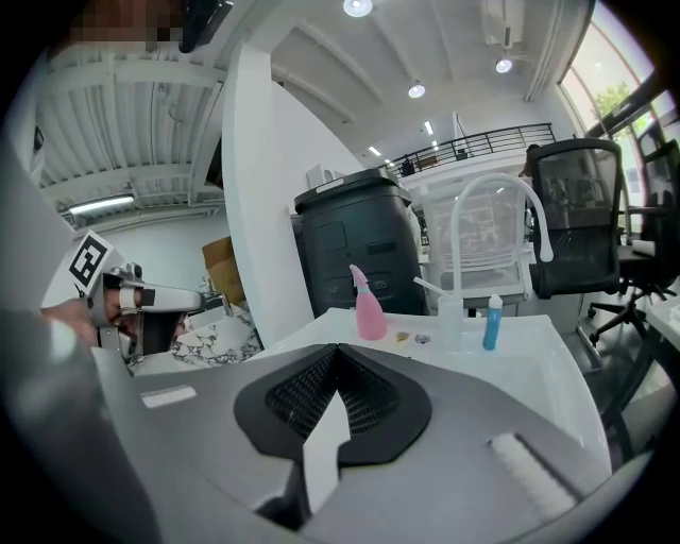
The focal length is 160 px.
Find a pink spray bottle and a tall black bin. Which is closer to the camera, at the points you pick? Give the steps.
Pink spray bottle: pixel (372, 323), depth ≈ 41.1 cm
Tall black bin: pixel (355, 220), depth ≈ 66.5 cm
Compare the depths: 41.1 < 66.5
Answer: pink spray bottle
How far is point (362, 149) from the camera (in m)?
4.93
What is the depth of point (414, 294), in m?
0.66
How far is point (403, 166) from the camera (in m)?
4.72
